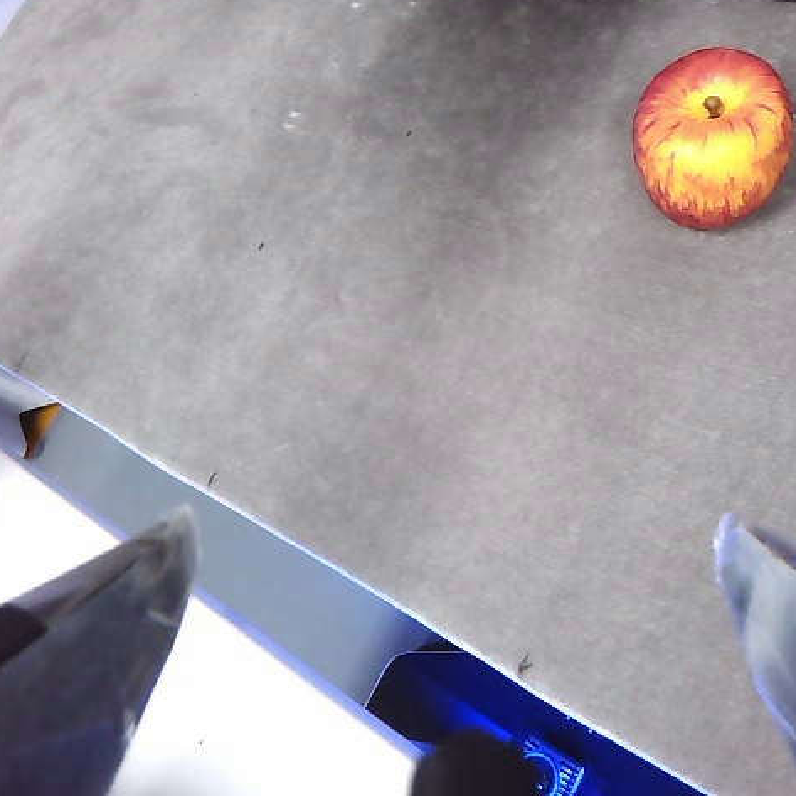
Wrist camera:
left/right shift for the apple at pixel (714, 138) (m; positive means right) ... +0.107
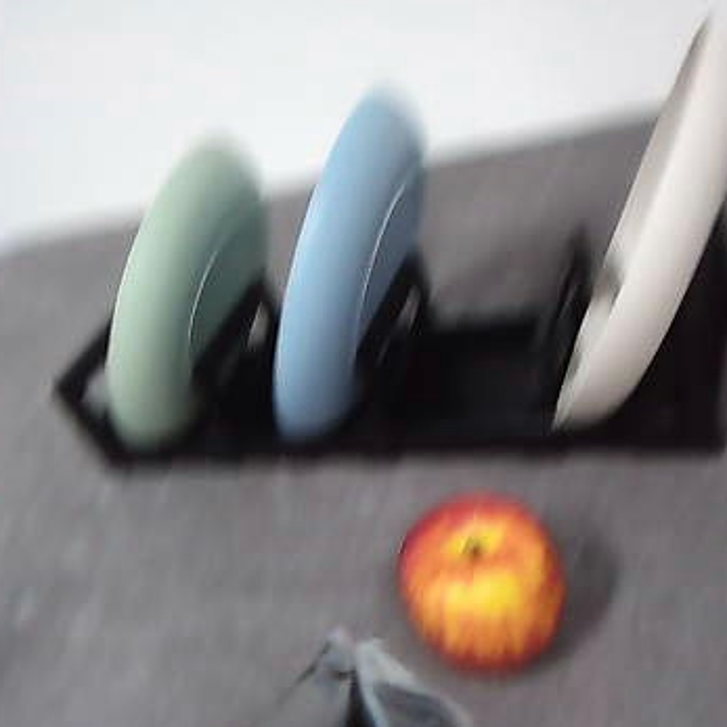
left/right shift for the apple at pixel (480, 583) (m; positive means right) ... +0.051
